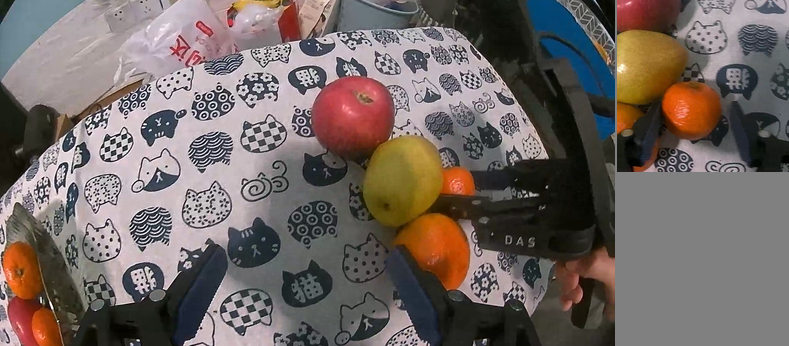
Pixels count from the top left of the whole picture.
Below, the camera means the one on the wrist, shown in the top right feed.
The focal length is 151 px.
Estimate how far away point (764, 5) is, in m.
0.14
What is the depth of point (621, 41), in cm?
9.9
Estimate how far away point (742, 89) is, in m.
0.13
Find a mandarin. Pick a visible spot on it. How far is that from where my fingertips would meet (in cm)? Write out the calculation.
Where the fingertips would meet: at (696, 108), depth ~ 12.9 cm
Mandarin: at (687, 104), depth ~ 9.7 cm
Ahead = object depth - fingertip depth = 9.7 - 12.9 = -3.2 cm
Right of the fingertips ~ -0.6 cm
Down from the fingertips ~ -1.2 cm
Straight-line distance = sqrt(ahead**2 + right**2 + down**2) = sqrt((-3.2)**2 + (-0.6)**2 + (-1.2)**2) = 3.5 cm
